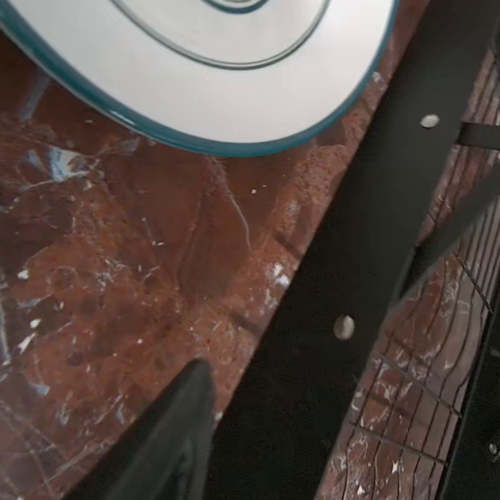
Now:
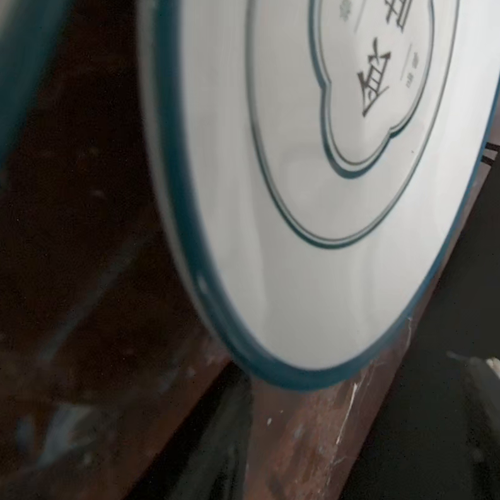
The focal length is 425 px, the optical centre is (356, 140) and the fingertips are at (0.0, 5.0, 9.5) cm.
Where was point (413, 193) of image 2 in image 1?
[337, 14]
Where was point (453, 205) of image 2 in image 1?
[384, 11]
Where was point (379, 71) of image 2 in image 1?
out of view
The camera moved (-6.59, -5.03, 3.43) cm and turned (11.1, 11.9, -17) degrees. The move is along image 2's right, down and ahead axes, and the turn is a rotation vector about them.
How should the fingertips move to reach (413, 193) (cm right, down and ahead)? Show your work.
Same point in image 1: (337, 14)
Lens distortion: small
Corrected for the turn = (337, 14) rotated by (-11.1, -11.9, 17) degrees = (276, 84)
Disparity in x = 276 - 413 = -137 px
Pixels from centre = 276 - 356 = -80 px
Depth = (focal length * move right - pixels from centre * move ahead) / disparity = (425 * (-6.59) - (-80) * 3.43) / (-137) = (-2800.75 - (-274.4)) / (-137) = -2526.35 / (-137) = 18.4 cm
Right of the camera ~ 2.5 cm
Down from the camera ~ 2.1 cm
From the fingertips = (right, down, depth) - fingertips = (2.5, 2.1, 18.4) - (0.0, 5.0, 9.5) = (2.5, -2.9, 8.9) cm
If I closed now, would that point be between the fingertips? no
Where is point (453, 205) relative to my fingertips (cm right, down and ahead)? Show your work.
Same point in image 1: (384, 11)
Lens distortion: small
Corrected for the turn = (384, 11) rotated by (-11.1, -11.9, 17) degrees = (320, 96)
Disparity in x = 320 - 453 = -133 px
Pixels from centre = 320 - 356 = -36 px
Depth = (focal length * move right - pixels from centre * move ahead) / disparity = (425 * (-6.59) - (-36) * 3.43) / (-133) = (-2800.75 - (-123.48)) / (-133) = -2677.27 / (-133) = 20.1 cm
Right of the camera ~ 4.6 cm
Down from the camera ~ 2.9 cm
From the fingertips = (right, down, depth) - fingertips = (4.6, 2.9, 20.1) - (0.0, 5.0, 9.5) = (4.6, -2.1, 10.6) cm
If I closed now, would that point be between the fingertips? no
